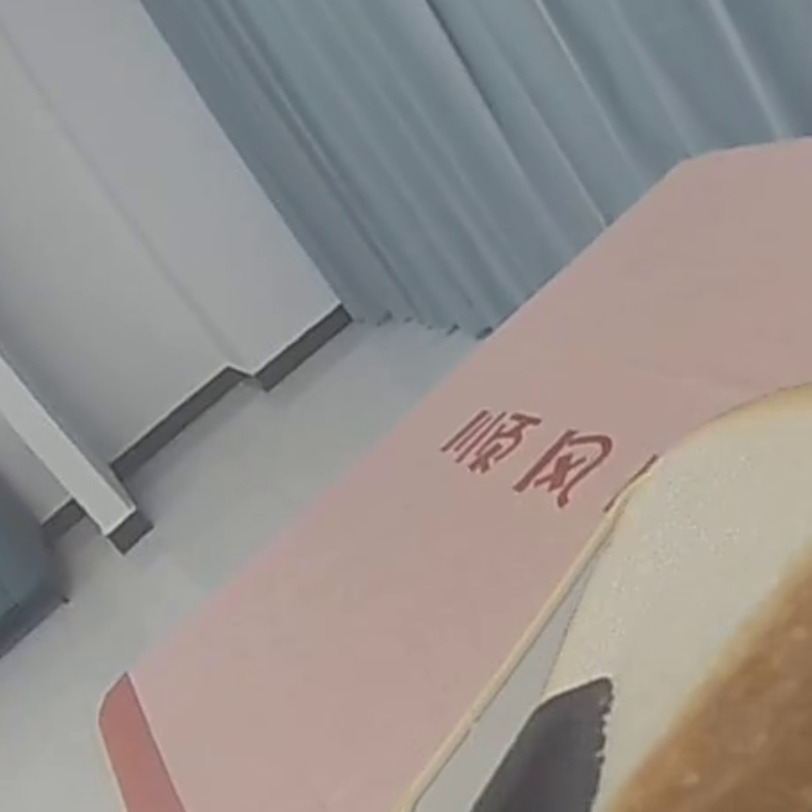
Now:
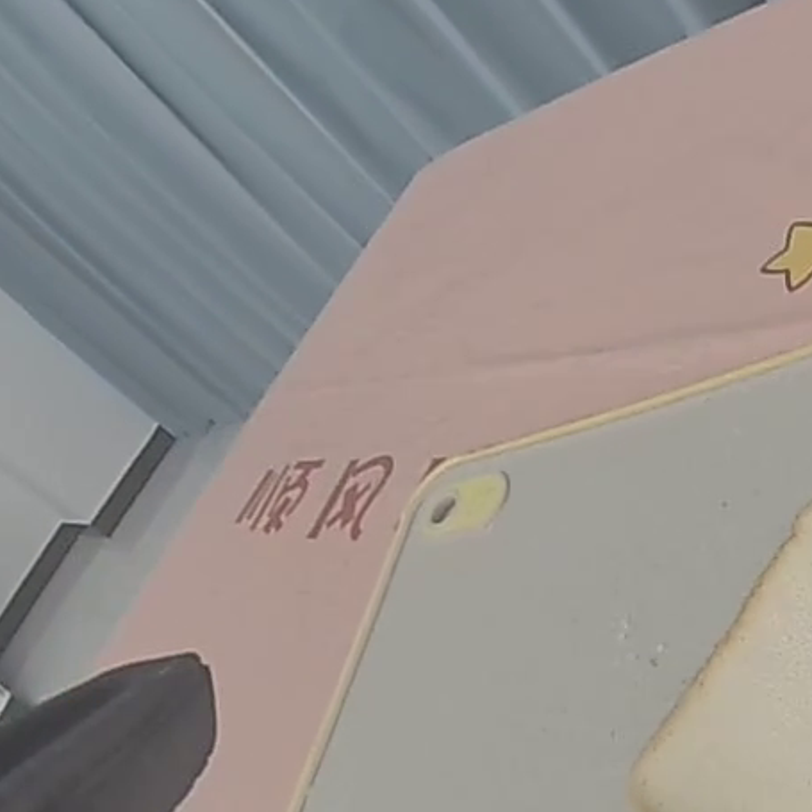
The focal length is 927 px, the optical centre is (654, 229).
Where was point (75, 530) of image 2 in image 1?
[237, 377]
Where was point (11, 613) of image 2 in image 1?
[157, 433]
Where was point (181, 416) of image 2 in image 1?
[362, 302]
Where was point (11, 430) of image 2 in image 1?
[203, 273]
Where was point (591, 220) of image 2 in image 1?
out of view
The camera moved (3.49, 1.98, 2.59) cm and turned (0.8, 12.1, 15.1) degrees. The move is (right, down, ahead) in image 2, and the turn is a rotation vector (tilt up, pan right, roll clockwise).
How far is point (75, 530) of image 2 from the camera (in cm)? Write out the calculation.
Match in image 1: (237, 377)
Lens distortion: too large to triangulate
Estimated depth ~ 313.9 cm
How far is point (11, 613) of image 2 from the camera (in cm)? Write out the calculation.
Match in image 1: (157, 433)
Lens distortion: too large to triangulate
Estimated depth ~ 289.6 cm
